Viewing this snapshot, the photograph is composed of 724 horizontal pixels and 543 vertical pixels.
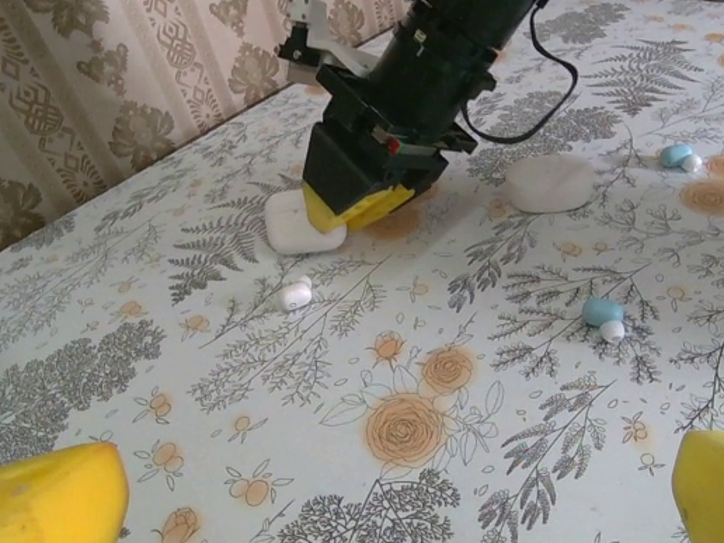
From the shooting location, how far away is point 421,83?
29.5 cm

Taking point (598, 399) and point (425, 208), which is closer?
point (598, 399)

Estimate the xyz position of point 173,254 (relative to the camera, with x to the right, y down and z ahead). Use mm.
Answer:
(-145, -13, 427)

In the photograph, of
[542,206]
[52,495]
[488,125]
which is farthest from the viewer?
[488,125]

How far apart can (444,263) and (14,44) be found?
0.390 meters

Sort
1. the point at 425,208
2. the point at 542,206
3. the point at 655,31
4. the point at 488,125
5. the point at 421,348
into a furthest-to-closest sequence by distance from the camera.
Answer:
the point at 655,31 → the point at 488,125 → the point at 425,208 → the point at 542,206 → the point at 421,348

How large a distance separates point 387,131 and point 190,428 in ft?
0.639

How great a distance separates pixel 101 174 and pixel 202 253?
0.189 metres

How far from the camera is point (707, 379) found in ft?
0.855

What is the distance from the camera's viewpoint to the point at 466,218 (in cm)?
39.0

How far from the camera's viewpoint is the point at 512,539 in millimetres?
228

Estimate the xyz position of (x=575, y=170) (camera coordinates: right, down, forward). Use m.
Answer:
(0.149, -0.070, 0.371)

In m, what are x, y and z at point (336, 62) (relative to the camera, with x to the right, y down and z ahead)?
(-0.017, -0.134, 0.350)

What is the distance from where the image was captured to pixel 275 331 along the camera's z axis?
13.57 inches

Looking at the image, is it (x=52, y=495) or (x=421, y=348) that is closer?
(x=52, y=495)

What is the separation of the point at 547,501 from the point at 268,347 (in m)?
0.180

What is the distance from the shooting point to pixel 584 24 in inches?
23.49

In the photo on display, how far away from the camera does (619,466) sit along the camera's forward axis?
240 millimetres

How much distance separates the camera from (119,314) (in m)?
0.387

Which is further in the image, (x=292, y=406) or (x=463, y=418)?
(x=292, y=406)

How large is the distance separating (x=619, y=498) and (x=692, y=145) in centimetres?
29.2

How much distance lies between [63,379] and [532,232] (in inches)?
12.52

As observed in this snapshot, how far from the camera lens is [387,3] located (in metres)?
0.703
